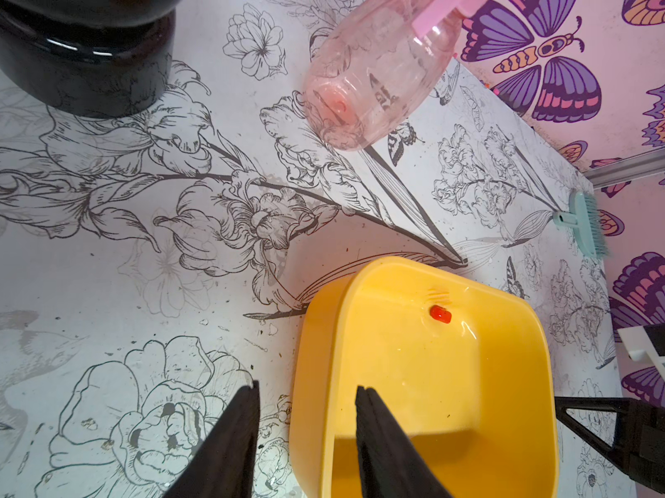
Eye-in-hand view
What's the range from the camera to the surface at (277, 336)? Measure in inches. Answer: ~7.8 in
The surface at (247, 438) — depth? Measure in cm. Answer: ~7.7 cm
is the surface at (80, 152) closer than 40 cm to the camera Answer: yes
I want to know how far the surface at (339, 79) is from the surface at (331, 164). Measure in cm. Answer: ~6.4 cm
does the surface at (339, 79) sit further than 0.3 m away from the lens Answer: no
